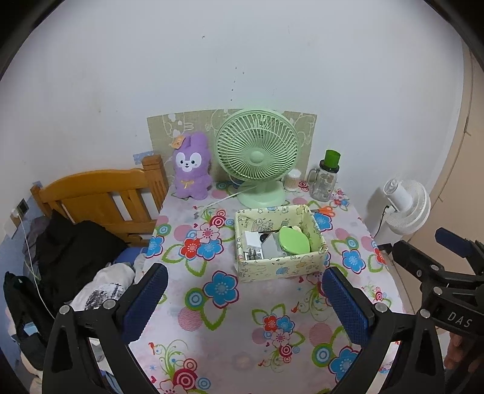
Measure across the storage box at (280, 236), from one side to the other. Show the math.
Actual span ≈ 17.7 cm
Edges: (278, 206), (283, 277)
Span in the image = sqrt((283 - 278)^2 + (277 - 206)^2) = 71 px
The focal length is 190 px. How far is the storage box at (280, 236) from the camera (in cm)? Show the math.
Distance from the camera = focal length * actual span / span in the image = 190 * 17.7 / 71 = 47.4 cm
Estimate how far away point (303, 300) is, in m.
0.383
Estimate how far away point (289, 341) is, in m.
0.313
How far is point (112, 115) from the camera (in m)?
0.476
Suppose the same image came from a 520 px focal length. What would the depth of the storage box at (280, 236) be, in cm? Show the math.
Distance from the camera = focal length * actual span / span in the image = 520 * 17.7 / 71 = 129.6 cm
